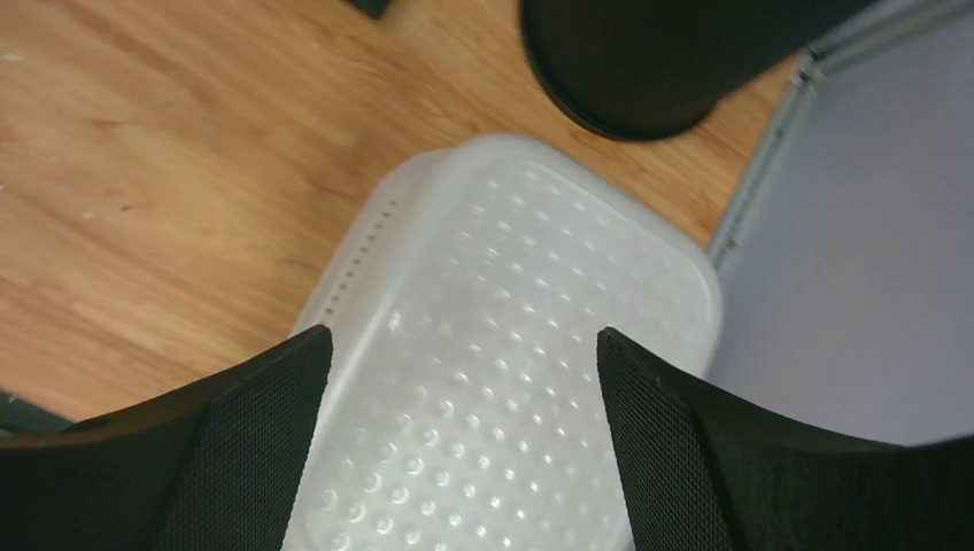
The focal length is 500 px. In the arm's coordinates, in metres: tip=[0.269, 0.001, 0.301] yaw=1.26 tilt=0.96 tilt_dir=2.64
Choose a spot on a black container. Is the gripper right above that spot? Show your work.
Black container: at (640, 62)
Spot straight below the gripper: (410, 321)
Error right in the image ≈ 0.176 m
Error up in the image ≈ 0.194 m
Image right, in the arm's axes = (cos(yaw), sin(yaw)) = (cos(1.26), sin(1.26)) = (0.306, 0.952)
Image up, in the arm's axes = (-sin(yaw), cos(yaw)) = (-0.952, 0.306)
Move = error right · image right + error up · image up = 0.176 · (0.306, 0.952) + 0.194 · (-0.952, 0.306) = (-0.131, 0.227) m
New position = tip + move = (0.269, 0.001) + (-0.131, 0.227) = (0.138, 0.228) m
Length of the move = √((-0.131)² + 0.227²) = 0.262 m
Lined up (within 0.02 m)? 0.262 ≥ 0.02, so no
